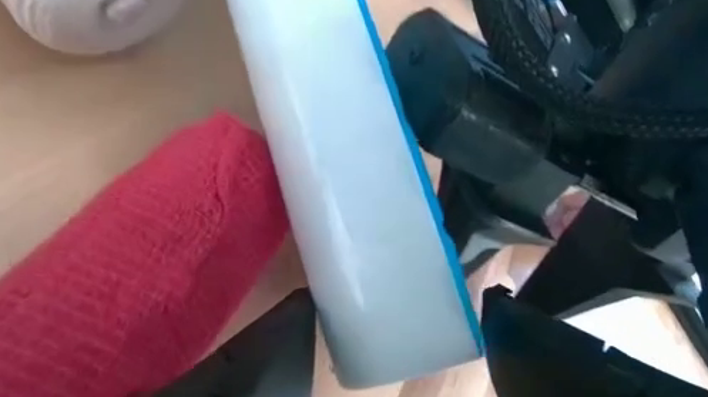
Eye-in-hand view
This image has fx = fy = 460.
<question>If a printed copy of the photo were rotated by 180 degrees twice, where would the red roll be, left or right? Return JSON.</question>
<answer>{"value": "left"}</answer>
<question>To get farther from the red roll, which way should the gripper slide sideways in the camera's view, left or right? Return JSON.</question>
<answer>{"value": "right"}</answer>
